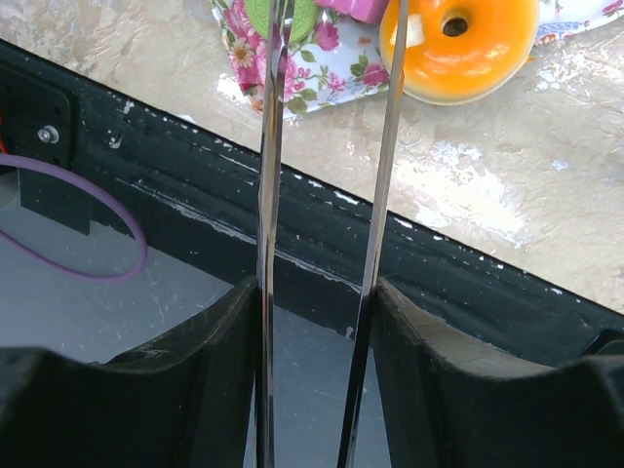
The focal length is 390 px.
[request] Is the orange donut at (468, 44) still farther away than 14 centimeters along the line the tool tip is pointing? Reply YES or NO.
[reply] NO.
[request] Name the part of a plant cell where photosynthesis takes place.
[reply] The chloroplast.
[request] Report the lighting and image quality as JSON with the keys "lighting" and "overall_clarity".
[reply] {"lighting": "bright and fairly even, with some glossy reflections", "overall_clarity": "mostly clear"}
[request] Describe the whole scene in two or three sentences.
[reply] A gripper with two long, thin metallic fingers reaches over a worn, paint-flecked surface. At the top are a glossy orange ring that looks like a toy donut, a round green item, a pink item and a cloth with pink flowers. A dark bar crosses the view diagonally, with a grey area and a purple cable below it.
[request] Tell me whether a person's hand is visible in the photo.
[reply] No, no hand is visible.
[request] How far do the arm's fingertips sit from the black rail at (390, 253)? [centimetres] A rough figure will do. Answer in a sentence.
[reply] From the end effector fingertips to the black rail at (390, 253) it is 14 centimeters.
